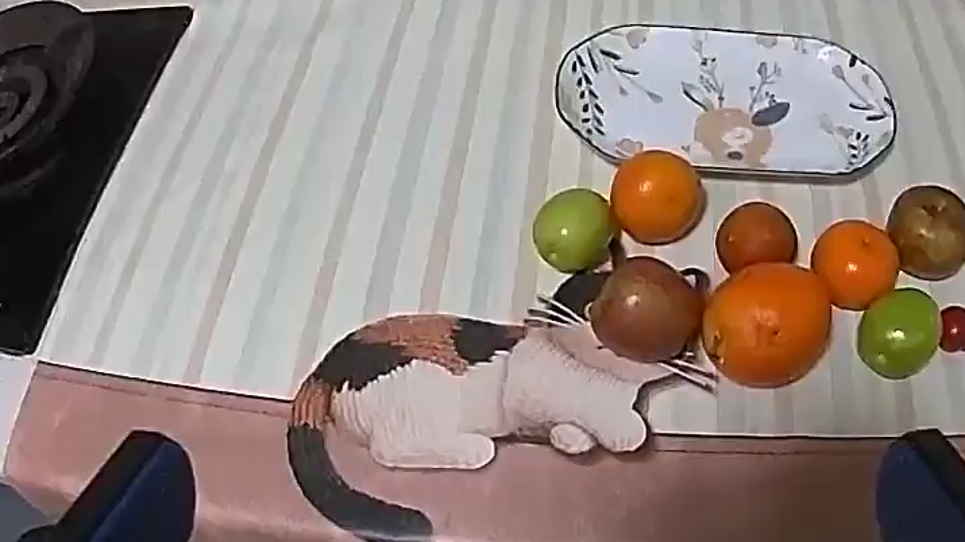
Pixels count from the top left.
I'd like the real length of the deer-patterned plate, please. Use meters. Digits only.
0.28
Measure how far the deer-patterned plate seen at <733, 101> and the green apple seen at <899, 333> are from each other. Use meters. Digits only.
0.25
